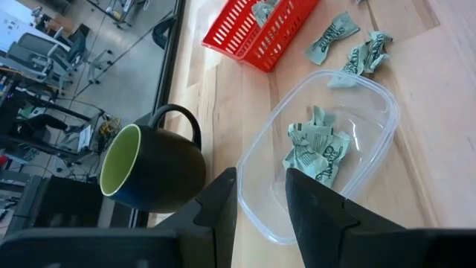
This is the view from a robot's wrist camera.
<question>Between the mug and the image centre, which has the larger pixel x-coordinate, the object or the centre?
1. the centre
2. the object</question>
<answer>1.</answer>
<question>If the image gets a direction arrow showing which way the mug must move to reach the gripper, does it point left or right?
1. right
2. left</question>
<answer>1.</answer>
